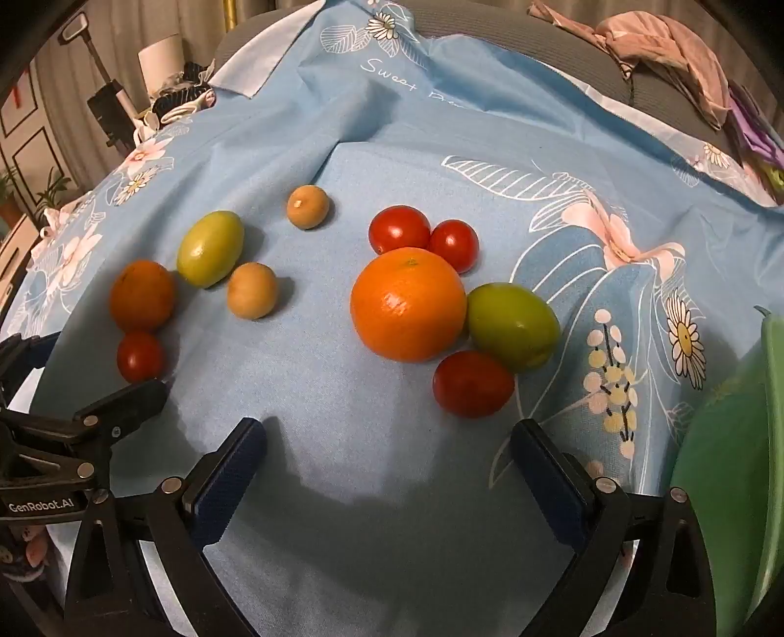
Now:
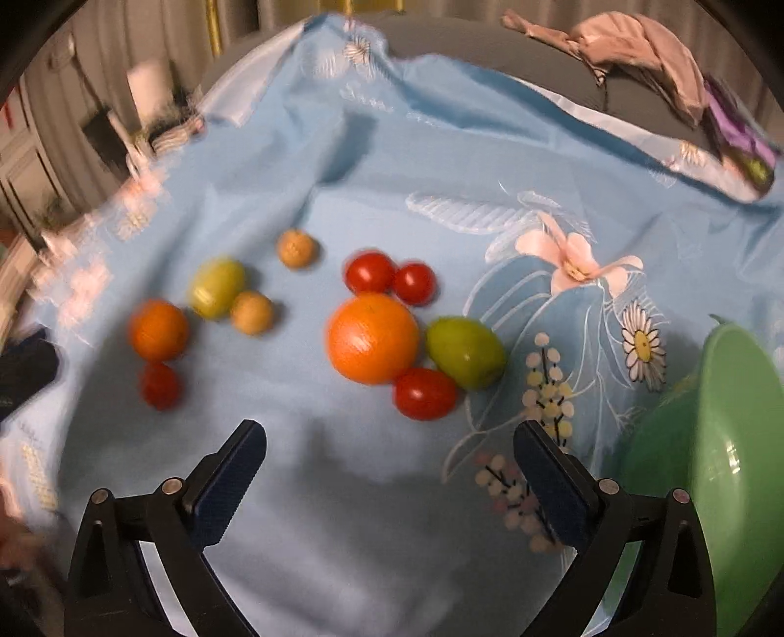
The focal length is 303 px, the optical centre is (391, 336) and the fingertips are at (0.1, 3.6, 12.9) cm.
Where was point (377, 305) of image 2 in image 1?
[419, 258]
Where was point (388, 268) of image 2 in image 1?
[424, 228]
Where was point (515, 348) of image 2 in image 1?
[574, 324]
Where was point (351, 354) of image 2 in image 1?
[386, 315]
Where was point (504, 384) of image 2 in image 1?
[562, 364]
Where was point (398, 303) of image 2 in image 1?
[441, 260]
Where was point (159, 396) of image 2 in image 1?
[139, 371]
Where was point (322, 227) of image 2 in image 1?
[344, 184]
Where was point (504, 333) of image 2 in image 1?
[559, 307]
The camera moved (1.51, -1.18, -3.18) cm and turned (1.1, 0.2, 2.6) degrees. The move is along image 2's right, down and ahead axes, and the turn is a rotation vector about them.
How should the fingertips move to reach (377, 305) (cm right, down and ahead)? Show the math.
In image 1: (419, 258)
Lens distortion: small
Corrected for the turn = (419, 258) rotated by (-1.1, -0.2, -2.6) degrees = (414, 263)
Disparity in y = 263 - 305 = -42 px
Pixels from centre = 263 - 336 = -73 px
Depth = (focal length · move down - pixels from centre · move ahead) / disparity = (303 · (-1.18) - (-73) · (-3.18)) / (-42) = (-357.54 - 232.14) / (-42) = -589.68 / (-42) = 14.0 cm
Right of the camera = (x - centre x) · depth / focal length = (377 - 391) · 14.0 / 303 = -0.6 cm
Down from the camera = (y - centre y) · depth / focal length = (305 - 336) · 14.0 / 303 = -1.4 cm
Offset = (right, down, depth) - fingertips = (-0.6, -1.4, 14.0) - (0.1, 3.6, 12.9) = (-0.7, -5.0, 1.1) cm
Between the fingers? no
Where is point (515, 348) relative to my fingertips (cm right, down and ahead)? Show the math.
In image 1: (574, 324)
Lens distortion: too large to triangulate
Estimated depth ≈ 14.3 cm
Right of the camera ≈ 6.3 cm
Down from the camera ≈ 0.6 cm
Offset = (right, down, depth) - fingertips = (6.3, 0.6, 14.3) - (0.1, 3.6, 12.9) = (6.2, -3.0, 1.4) cm
Between the fingers? no
